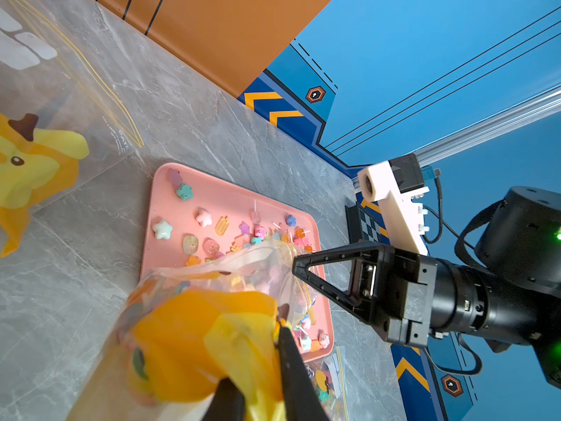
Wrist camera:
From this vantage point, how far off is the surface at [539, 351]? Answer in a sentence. It's about 21.1 centimeters away.
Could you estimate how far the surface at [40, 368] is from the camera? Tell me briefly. Approximately 18.3 centimeters.
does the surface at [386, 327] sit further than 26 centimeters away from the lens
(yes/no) no
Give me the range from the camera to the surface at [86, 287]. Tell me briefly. Estimated at 22.0 centimeters.
